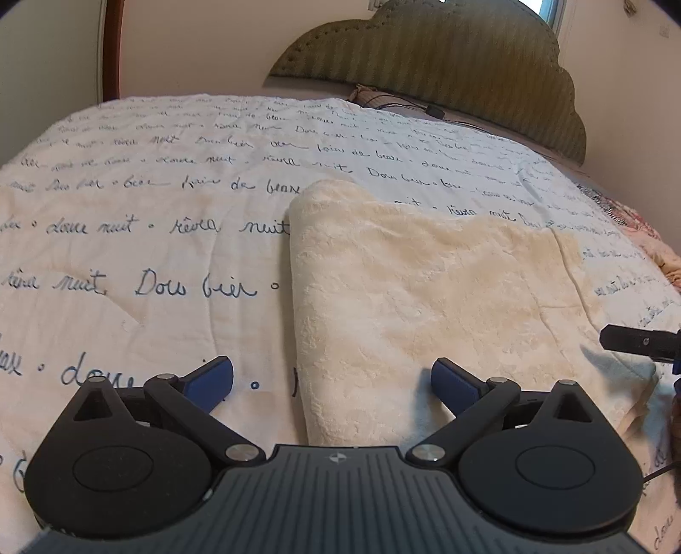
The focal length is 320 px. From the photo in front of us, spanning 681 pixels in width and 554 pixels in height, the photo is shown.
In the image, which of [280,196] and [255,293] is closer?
[255,293]

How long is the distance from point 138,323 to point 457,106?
5.446ft

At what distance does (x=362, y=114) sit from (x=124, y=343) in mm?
618

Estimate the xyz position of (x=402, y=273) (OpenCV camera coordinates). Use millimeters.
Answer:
(40, -8, 190)

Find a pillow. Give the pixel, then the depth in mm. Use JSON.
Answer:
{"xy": [383, 96], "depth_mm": 1115}

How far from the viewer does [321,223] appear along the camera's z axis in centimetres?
20.4

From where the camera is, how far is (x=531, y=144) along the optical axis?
1459 millimetres

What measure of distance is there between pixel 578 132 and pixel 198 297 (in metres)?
2.336

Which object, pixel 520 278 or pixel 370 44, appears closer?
pixel 520 278

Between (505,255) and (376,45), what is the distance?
4.400 ft

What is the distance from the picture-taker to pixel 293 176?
1.022 ft

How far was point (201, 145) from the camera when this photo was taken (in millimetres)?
338

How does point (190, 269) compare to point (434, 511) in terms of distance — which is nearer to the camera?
point (434, 511)

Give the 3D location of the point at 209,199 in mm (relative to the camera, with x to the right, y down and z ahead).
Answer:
(-107, -73, 248)

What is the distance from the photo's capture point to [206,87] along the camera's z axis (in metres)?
1.129

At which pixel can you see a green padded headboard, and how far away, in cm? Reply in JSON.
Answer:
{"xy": [447, 60], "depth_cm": 115.2}

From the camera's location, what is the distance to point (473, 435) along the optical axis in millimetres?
64

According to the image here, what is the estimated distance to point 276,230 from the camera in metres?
0.235

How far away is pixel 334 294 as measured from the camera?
0.166m
